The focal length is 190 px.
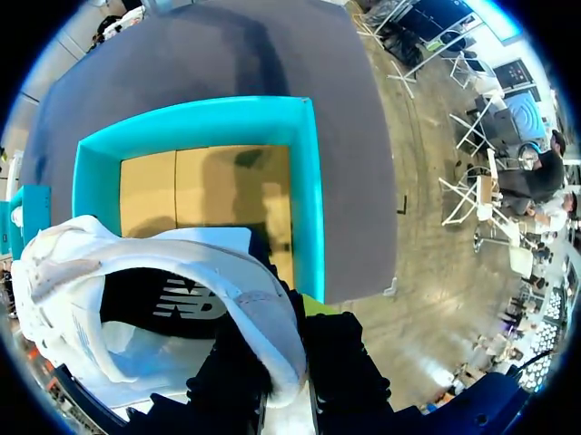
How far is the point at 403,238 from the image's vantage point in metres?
1.28

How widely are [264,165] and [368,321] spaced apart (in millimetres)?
1469

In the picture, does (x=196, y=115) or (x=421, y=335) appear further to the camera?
(x=421, y=335)

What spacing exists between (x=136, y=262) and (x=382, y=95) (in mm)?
1774

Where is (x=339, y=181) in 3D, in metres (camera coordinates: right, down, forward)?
(0.099, -0.078, 0.355)

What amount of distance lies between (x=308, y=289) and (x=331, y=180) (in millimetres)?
206

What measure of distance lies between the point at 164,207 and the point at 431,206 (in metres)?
1.79

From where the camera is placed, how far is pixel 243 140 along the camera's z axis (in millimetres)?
300

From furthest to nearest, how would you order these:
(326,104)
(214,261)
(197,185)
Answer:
(326,104) > (197,185) > (214,261)

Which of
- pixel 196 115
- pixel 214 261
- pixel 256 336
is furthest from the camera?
pixel 196 115

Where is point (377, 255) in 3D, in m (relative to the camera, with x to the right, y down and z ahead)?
(0.191, 0.071, 0.379)

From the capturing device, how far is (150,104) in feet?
0.92

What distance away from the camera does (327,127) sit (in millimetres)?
345

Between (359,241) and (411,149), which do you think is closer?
(359,241)

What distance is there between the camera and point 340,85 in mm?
345

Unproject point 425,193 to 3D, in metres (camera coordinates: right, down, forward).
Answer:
(1.146, -0.240, 1.303)

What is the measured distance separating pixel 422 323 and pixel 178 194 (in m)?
2.23

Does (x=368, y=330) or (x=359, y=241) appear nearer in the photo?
(x=359, y=241)

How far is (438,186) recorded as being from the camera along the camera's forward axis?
1331 mm

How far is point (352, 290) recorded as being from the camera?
37.3 centimetres

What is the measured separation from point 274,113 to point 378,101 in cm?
31.4

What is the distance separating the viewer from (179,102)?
0.963 ft

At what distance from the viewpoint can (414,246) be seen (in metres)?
1.31
